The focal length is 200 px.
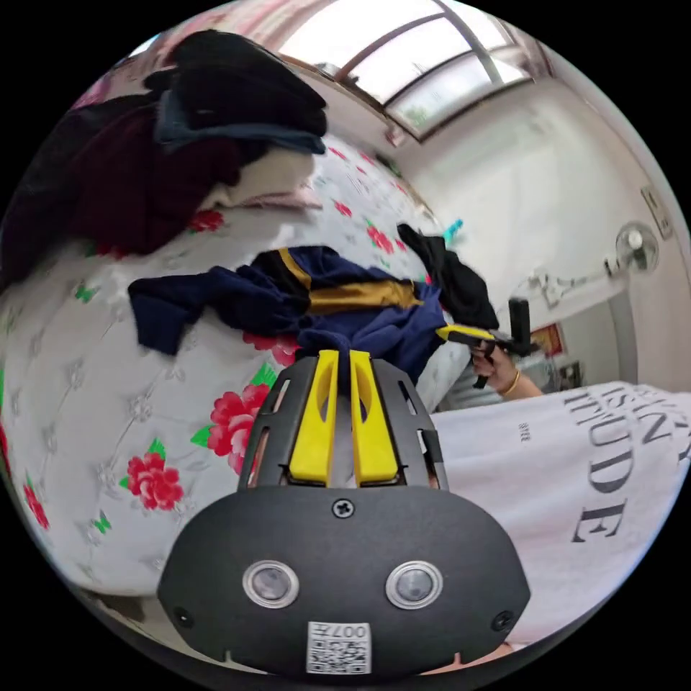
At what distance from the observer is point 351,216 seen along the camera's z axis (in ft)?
2.54

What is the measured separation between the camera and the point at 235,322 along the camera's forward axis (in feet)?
1.13

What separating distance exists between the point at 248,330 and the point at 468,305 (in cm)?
119.3

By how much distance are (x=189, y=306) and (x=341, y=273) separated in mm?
374

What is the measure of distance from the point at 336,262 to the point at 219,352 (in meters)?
0.38

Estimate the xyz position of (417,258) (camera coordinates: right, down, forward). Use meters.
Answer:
(0.402, -0.548, 1.078)

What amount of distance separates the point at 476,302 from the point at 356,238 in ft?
2.71

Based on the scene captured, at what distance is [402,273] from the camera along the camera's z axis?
2.843ft

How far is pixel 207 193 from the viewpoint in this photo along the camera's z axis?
311 millimetres

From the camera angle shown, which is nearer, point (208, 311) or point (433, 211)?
point (208, 311)

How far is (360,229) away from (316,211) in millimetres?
222

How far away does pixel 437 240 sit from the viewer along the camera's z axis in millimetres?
1142

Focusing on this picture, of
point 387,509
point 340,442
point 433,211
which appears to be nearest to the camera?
point 387,509

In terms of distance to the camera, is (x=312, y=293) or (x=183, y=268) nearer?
(x=183, y=268)

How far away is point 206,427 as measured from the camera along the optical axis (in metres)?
0.27

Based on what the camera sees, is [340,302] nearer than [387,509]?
No

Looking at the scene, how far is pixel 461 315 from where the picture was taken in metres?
1.09

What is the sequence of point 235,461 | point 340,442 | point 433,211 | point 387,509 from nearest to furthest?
point 387,509
point 235,461
point 340,442
point 433,211

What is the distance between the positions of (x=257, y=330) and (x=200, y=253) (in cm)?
22.5

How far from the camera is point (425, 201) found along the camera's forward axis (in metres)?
1.82

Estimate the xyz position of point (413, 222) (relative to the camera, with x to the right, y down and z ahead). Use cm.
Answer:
(50.8, -101.2, 135.2)

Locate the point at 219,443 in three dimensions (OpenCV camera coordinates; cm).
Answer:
(-21.4, 15.2, 27.9)

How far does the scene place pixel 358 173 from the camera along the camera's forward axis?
1076 mm
